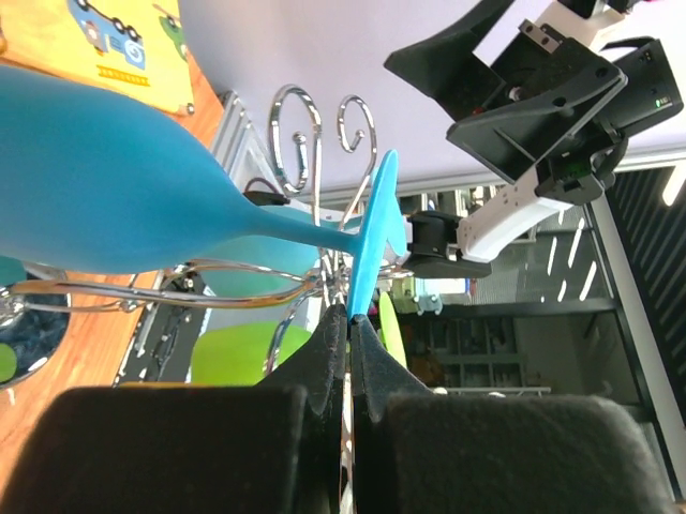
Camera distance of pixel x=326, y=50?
71 cm

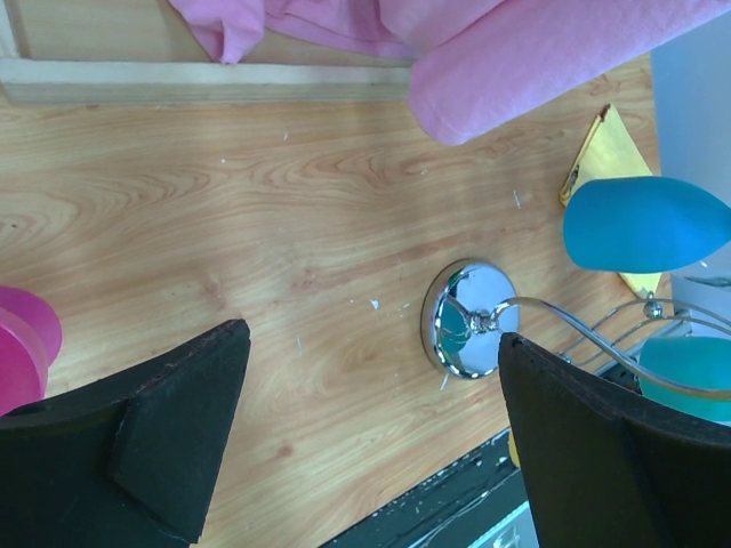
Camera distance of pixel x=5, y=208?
31 cm

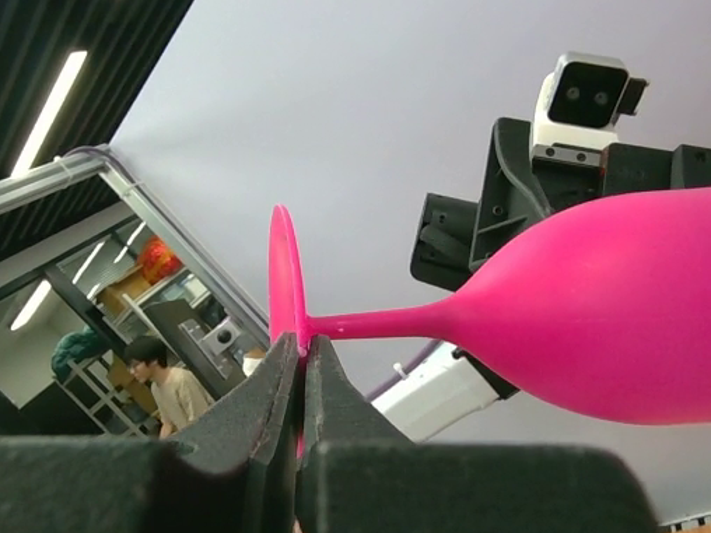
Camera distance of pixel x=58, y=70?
277 cm

